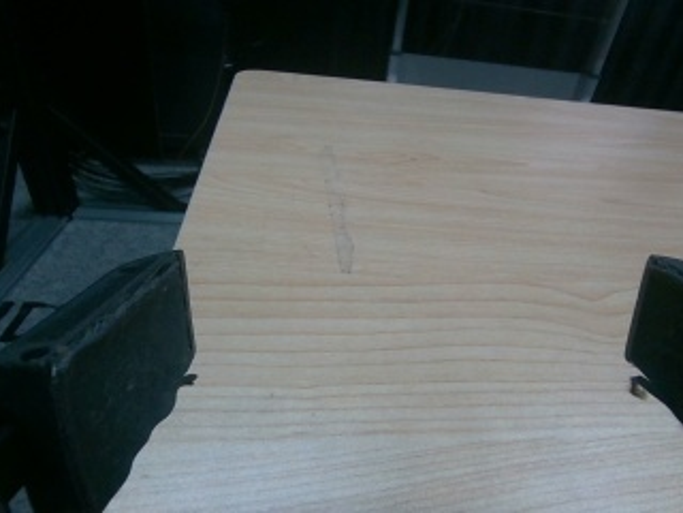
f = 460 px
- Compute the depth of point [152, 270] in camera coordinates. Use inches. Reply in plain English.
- The distance between the lens and point [152, 270] is 3.3 inches.
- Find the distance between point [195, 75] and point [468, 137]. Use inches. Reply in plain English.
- The direct distance between point [195, 75] and point [468, 137] works out to 35.6 inches.
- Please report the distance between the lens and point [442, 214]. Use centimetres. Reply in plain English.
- Seen from the camera, point [442, 214] lies at a depth of 26.7 centimetres.
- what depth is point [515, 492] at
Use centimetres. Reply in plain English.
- Relative to the camera, point [515, 492] sits at a depth of 13.1 centimetres.
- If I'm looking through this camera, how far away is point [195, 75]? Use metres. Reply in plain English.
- The z-distance from the camera to point [195, 75] is 1.097 metres.
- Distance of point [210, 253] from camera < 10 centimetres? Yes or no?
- no
